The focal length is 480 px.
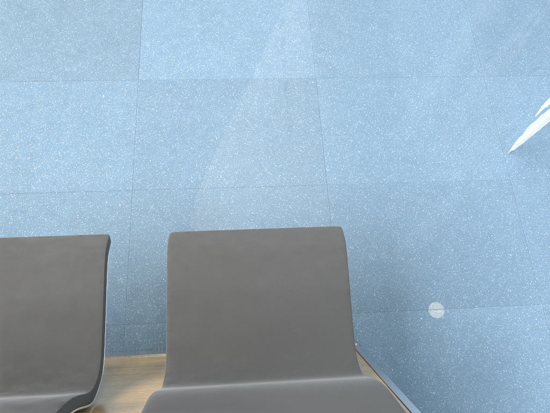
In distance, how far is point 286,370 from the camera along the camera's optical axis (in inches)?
47.1

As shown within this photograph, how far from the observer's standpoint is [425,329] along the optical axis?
5.45ft

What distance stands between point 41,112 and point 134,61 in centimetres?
42

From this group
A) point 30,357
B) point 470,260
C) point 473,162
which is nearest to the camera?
point 30,357

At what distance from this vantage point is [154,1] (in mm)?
2113

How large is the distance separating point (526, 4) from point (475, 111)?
2.26 feet

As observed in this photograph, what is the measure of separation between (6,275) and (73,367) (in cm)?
30

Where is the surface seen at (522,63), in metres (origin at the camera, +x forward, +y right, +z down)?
(2.11, 1.10, -0.63)

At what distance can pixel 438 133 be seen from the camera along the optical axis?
1953 millimetres

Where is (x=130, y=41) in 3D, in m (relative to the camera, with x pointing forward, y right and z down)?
(2.03, -0.62, -0.70)

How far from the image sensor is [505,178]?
6.22ft

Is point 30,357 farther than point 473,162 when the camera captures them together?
No

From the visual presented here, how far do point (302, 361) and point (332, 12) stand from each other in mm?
1584

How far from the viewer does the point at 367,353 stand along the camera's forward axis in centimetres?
162

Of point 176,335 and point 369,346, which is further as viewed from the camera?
point 369,346

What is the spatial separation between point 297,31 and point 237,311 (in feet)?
4.44

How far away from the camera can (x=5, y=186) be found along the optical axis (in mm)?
1758

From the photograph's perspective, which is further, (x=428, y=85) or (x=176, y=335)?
(x=428, y=85)

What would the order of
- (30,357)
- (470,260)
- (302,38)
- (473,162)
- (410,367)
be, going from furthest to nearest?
(302,38)
(473,162)
(470,260)
(410,367)
(30,357)

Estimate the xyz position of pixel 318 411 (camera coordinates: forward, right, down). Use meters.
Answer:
(0.89, 0.08, 0.38)

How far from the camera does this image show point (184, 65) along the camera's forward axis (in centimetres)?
200

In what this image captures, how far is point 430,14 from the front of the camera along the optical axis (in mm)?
2181

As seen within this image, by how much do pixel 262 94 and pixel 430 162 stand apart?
2.41 feet
